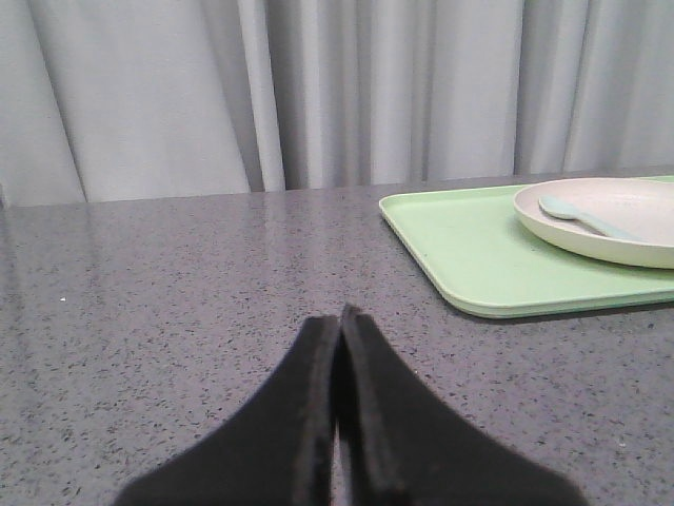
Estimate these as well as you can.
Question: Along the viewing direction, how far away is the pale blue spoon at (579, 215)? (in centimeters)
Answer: 47.2 cm

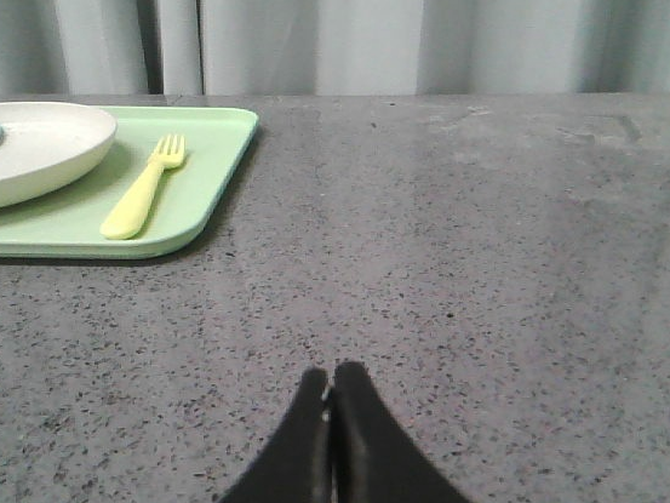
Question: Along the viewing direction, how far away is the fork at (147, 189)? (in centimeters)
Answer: 38.6 cm

